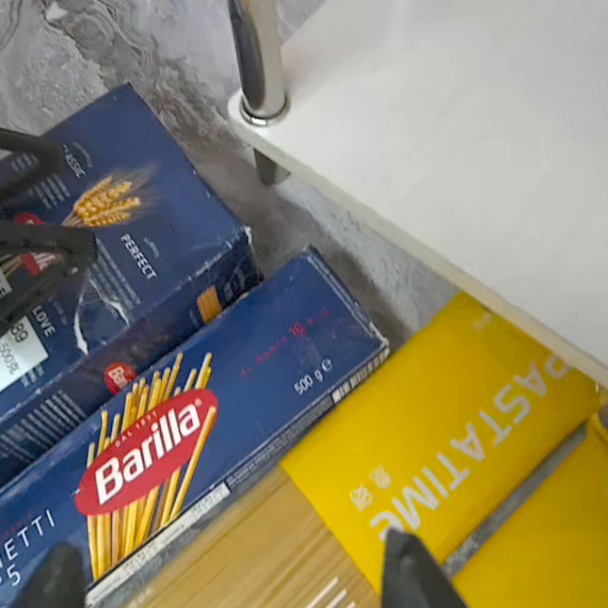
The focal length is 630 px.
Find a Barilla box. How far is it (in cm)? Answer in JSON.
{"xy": [209, 418], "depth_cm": 32.2}
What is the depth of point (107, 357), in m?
0.323
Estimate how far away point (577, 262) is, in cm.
30.3
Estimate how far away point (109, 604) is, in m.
0.312
